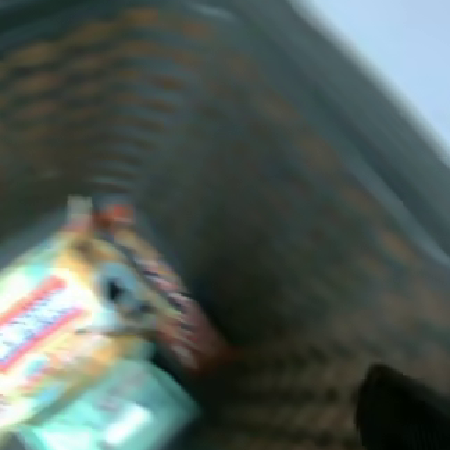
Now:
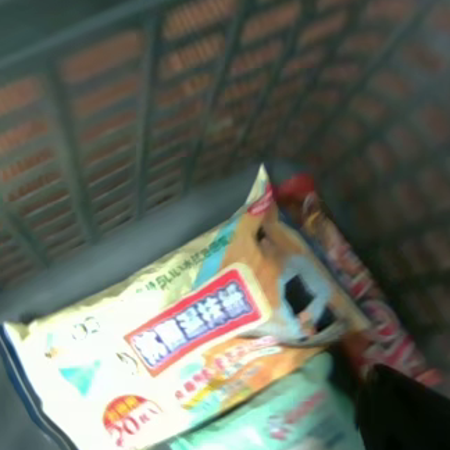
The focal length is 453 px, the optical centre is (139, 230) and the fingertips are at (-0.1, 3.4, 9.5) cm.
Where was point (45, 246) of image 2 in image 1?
out of view
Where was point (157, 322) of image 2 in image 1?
out of view
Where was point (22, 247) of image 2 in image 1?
out of view
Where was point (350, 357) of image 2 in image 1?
[166, 341]
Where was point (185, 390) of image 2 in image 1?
[30, 382]
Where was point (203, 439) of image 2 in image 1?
[48, 421]
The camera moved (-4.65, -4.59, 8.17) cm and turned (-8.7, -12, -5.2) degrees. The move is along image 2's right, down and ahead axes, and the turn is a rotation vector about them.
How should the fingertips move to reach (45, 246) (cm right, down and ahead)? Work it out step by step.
Same point in image 1: out of view, so can't triangulate
Depth ~ 27.5 cm
Right of the camera = (x - centre x) * depth / focal length = (45 - 139) * 27.5 / 453 = -5.7 cm
Down from the camera = (y - centre y) * depth / focal length = (246 - 230) * 27.5 / 453 = 1.0 cm
From the fingertips = (right, down, depth) - fingertips = (-5.7, 1.0, 27.5) - (-0.1, 3.4, 9.5) = (-5.6, -2.4, 18.0) cm
If I closed now, would that point be between the fingertips? no
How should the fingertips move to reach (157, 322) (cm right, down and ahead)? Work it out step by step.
Same point in image 1: out of view, so can't triangulate
Depth ~ 28.9 cm
Right of the camera = (x - centre x) * depth / focal length = (157 - 139) * 28.9 / 453 = 1.1 cm
Down from the camera = (y - centre y) * depth / focal length = (322 - 230) * 28.9 / 453 = 5.9 cm
From the fingertips = (right, down, depth) - fingertips = (1.1, 5.9, 28.9) - (-0.1, 3.4, 9.5) = (1.2, 2.5, 19.4) cm
If I closed now, would that point be between the fingertips? no
